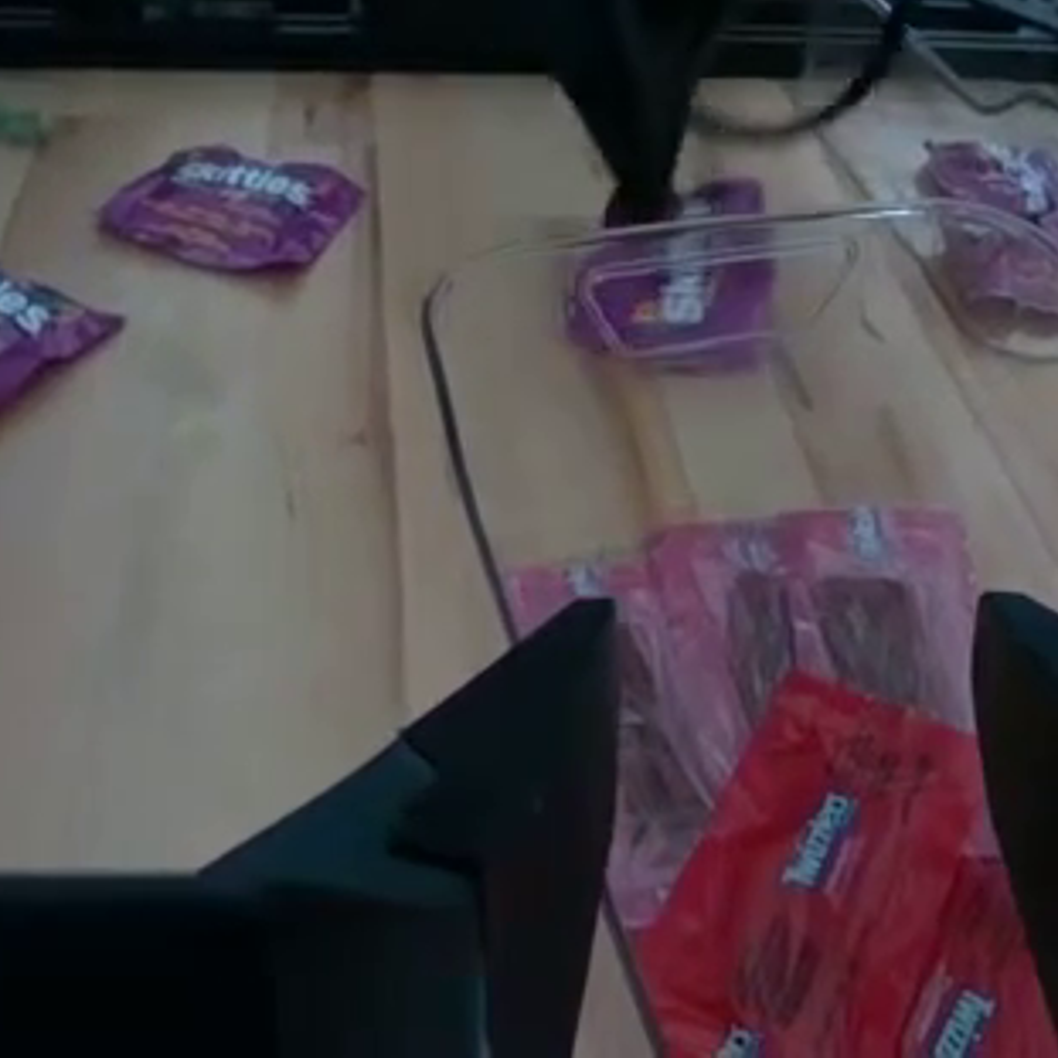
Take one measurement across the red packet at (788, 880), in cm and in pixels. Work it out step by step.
True size ≈ 5.6 cm
Endpoints: (701, 844), (940, 944)
Apparent size = √((940 − 701)² + (944 − 844)²) = 259 px
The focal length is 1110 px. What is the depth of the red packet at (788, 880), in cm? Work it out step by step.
Depth = focal length × true size / apparent size = 1110 × 5.6 / 259 = 24.0 cm
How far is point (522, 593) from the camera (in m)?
0.318
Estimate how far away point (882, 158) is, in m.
0.533
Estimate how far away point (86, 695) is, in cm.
28.0
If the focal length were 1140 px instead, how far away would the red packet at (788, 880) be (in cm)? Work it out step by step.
Depth = focal length × true size / apparent size = 1140 × 5.6 / 259 = 24.6 cm
